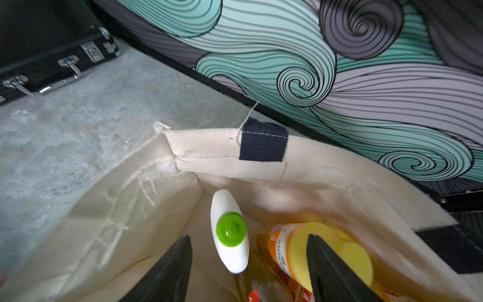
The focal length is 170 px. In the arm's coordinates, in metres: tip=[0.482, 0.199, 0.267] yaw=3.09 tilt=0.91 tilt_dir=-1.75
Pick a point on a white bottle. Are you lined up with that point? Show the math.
White bottle: pixel (229, 223)
Spot straight below the gripper: (234, 241)
Offset right in the image ≈ -0.007 m
Offset up in the image ≈ 0.014 m
Image right, in the arm's axes = (cos(yaw), sin(yaw)) = (cos(3.09), sin(3.09)) = (-0.999, 0.052)
Image up, in the arm's axes = (-sin(yaw), cos(yaw)) = (-0.052, -0.999)
Move = offset right × image right + offset up × image up = -0.007 × (-0.999, 0.052) + 0.014 × (-0.052, -0.999) = (0.006, -0.014) m
New position = tip + move = (0.482, 0.199) + (0.006, -0.014) = (0.488, 0.185) m
Length of the move = √(0.006² + (-0.014)²) = 0.015 m
Lined up (within 0.02 m)? 0.015 < 0.02, so yes
